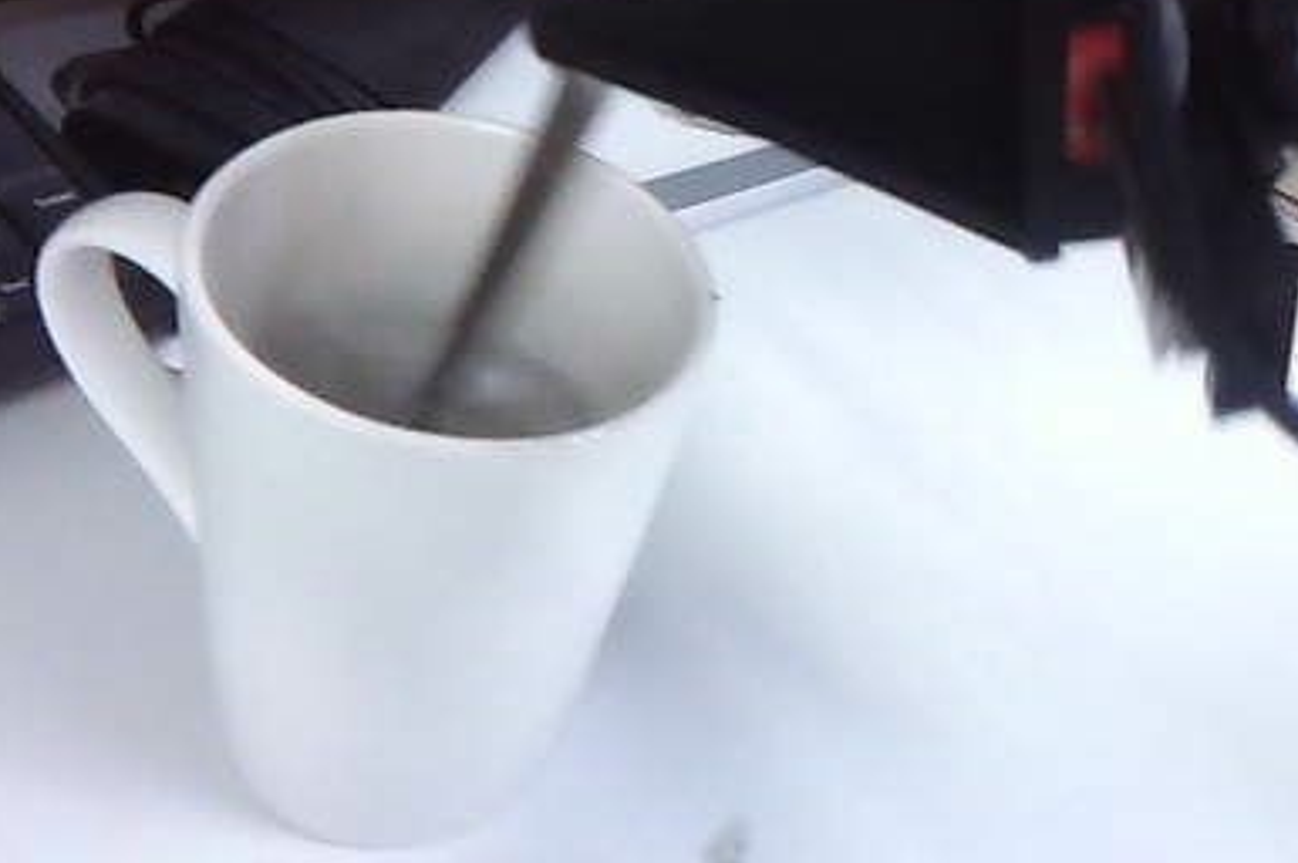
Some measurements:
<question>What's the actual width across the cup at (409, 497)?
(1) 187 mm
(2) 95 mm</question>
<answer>2</answer>
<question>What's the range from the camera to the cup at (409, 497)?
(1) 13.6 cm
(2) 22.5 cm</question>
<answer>2</answer>
